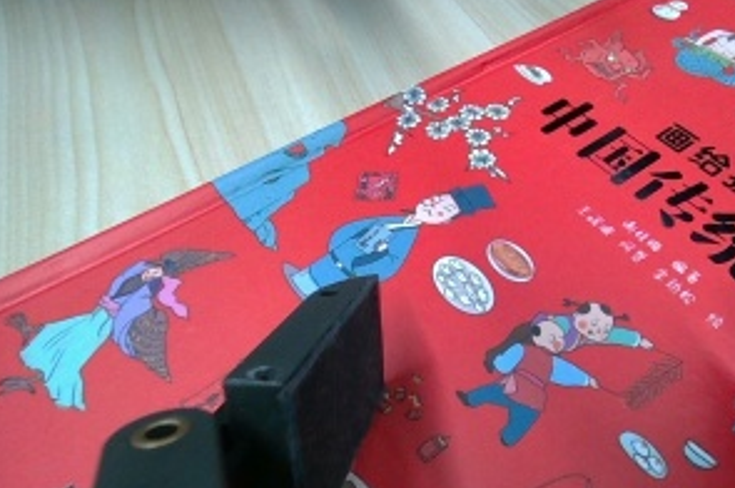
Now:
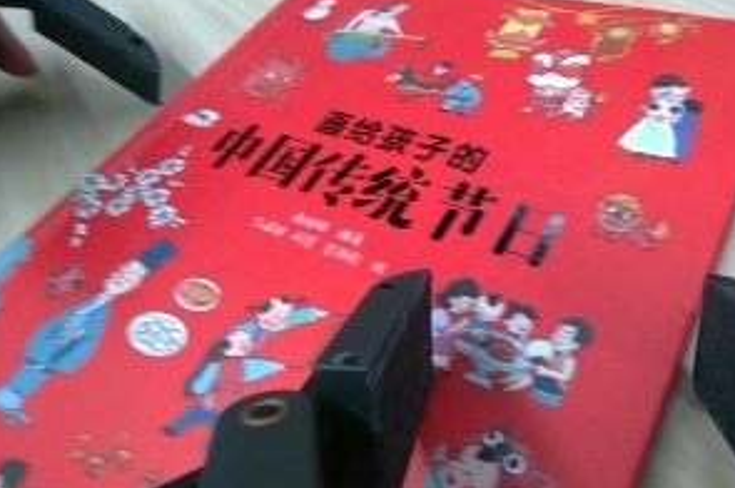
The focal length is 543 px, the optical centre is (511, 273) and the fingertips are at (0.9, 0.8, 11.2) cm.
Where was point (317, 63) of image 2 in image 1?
[663, 65]
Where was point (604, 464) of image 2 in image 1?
out of view
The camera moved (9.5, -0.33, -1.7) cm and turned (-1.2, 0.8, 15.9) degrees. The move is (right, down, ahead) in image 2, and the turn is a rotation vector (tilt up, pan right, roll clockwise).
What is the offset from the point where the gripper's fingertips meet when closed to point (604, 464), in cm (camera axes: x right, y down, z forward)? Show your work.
In image 1: out of view, so can't triangulate
Depth ≈ 9.2 cm
Right of the camera = (x - centre x) × depth / focal length = (604 - 511) × 9.2 / 543 = 1.6 cm
Down from the camera = (y - centre y) × depth / focal length = (464 - 273) × 9.2 / 543 = 3.2 cm
From the fingertips = (right, down, depth) - fingertips = (1.6, 3.2, 9.2) - (0.9, 0.8, 11.2) = (0.7, 2.4, -2.0) cm
Between the fingers? maybe
